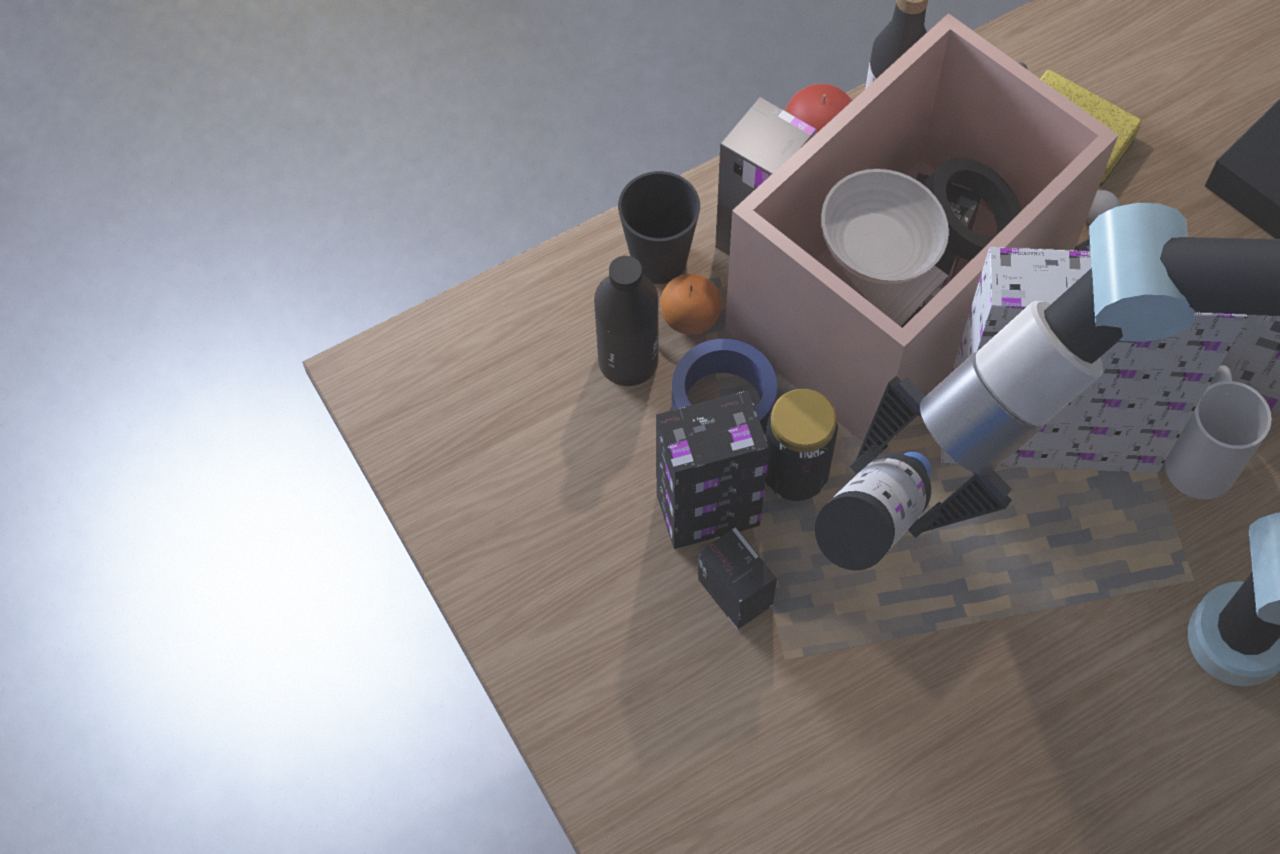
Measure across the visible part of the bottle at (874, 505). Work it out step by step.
Actual span ≈ 5.6 cm
Edges: (850, 481), (903, 534)
Span in the image = √((903 − 850)² + (534 − 481)²) = 75 px
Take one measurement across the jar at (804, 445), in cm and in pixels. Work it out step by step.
Actual span ≈ 6.1 cm
Edges: (766, 438), (833, 451)
Span in the image = √((833 − 766)² + (451 − 438)²) = 68 px
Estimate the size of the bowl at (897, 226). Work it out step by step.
Actual span ≈ 11.4 cm
Edges: (822, 226), (947, 226)
Span in the image = 947 − 822 = 125 px
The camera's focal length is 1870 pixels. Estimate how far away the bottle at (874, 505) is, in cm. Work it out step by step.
Distance from the camera = focal length × actual span ÷ span in the image = 1870 × 5.6 ÷ 75 = 139.6 cm
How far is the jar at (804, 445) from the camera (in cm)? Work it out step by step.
Distance from the camera = focal length × actual span ÷ span in the image = 1870 × 6.1 ÷ 68 = 167.8 cm
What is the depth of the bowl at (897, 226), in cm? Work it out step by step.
Distance from the camera = focal length × actual span ÷ span in the image = 1870 × 11.4 ÷ 125 = 170.5 cm
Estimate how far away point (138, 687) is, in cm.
270.0
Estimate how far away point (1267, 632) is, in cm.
162.5
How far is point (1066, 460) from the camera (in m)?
1.78
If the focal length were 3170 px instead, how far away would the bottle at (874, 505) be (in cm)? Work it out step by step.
Distance from the camera = focal length × actual span ÷ span in the image = 3170 × 5.6 ÷ 75 = 236.7 cm
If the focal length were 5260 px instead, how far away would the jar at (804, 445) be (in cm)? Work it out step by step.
Distance from the camera = focal length × actual span ÷ span in the image = 5260 × 6.1 ÷ 68 = 471.9 cm
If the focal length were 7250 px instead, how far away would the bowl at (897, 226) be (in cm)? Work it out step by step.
Distance from the camera = focal length × actual span ÷ span in the image = 7250 × 11.4 ÷ 125 = 661.2 cm
